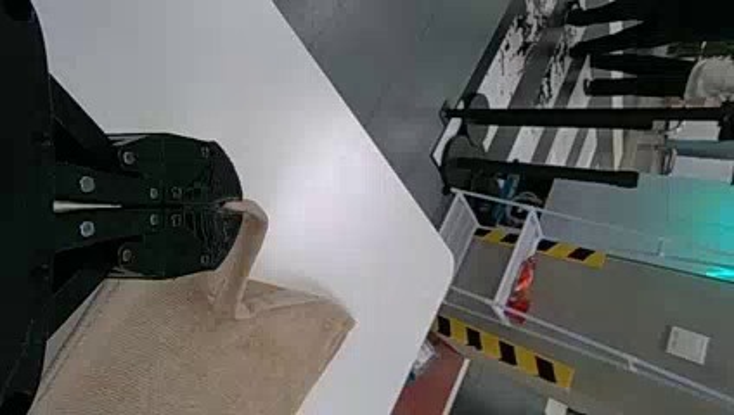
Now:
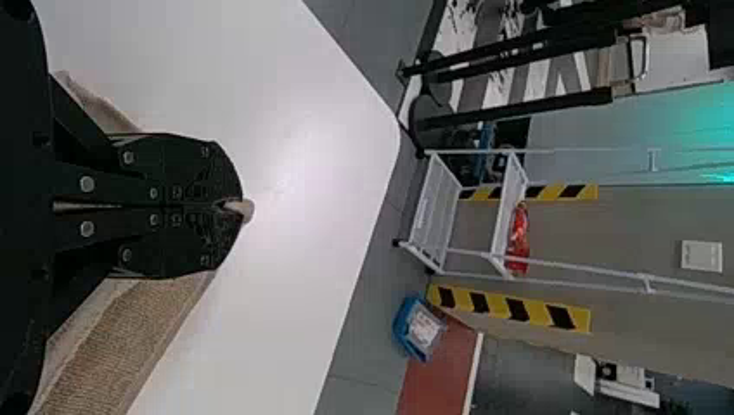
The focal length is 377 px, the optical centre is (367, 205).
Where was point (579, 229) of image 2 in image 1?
[579, 291]
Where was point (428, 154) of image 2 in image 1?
[454, 192]
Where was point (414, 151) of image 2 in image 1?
[441, 186]
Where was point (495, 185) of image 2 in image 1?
[510, 231]
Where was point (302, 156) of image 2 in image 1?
[387, 305]
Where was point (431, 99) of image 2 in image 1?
[467, 140]
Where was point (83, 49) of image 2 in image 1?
[287, 273]
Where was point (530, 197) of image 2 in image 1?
[541, 251]
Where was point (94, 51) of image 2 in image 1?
[292, 272]
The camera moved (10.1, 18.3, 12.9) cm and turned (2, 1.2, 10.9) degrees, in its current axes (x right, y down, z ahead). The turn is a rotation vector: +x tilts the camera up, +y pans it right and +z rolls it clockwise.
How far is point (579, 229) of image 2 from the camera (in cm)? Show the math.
Match in image 1: (579, 291)
Lens distortion: small
With the camera's turn undone = (579, 291) rotated by (-2, -1.2, -10.9) degrees = (584, 263)
Parallax in y = 263 − 229 = 34 px
Pixels from centre = 263 − 205 = 58 px
Depth = (focal length × move down − pixels from centre × move ahead) / parallax = (377 × 18.3 − 58 × 12.9) / 34 = (6899.1 − 748.2) / 34 = 6150.9 / 34 = 180.9 cm
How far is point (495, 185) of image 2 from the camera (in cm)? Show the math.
Match in image 1: (510, 231)
Lens distortion: small
With the camera's turn undone = (510, 231) rotated by (-2, -1.2, -10.9) degrees = (505, 217)
Parallax in y = 217 − 185 = 32 px
Pixels from centre = 217 − 205 = 12 px
Depth = (focal length × move down − pixels from centre × move ahead) / parallax = (377 × 18.3 − 12 × 12.9) / 32 = (6899.1 − 154.8) / 32 = 6744.3 / 32 = 210.8 cm
